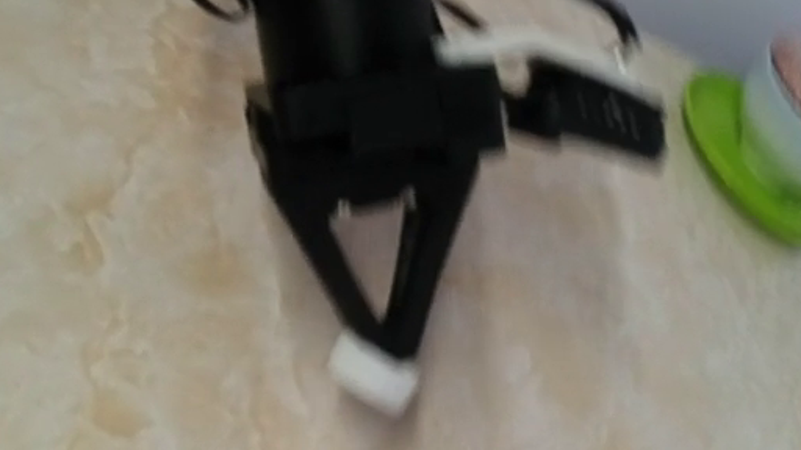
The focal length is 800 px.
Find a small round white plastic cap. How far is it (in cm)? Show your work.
Position in the image: (377, 380)
Opposite edges: (332, 355), (413, 395)
Size in pixels = sqrt((413 - 332)**2 + (395 - 355)**2) = 90 px
Real size ~ 3.1 cm
Distance = focal length * real size / size in pixels = 800 * 3.1 / 90 = 27.6 cm
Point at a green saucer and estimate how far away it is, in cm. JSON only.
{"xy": [798, 217], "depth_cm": 52.4}
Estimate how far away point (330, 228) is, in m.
0.250
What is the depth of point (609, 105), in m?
0.265
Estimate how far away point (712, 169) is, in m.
0.508
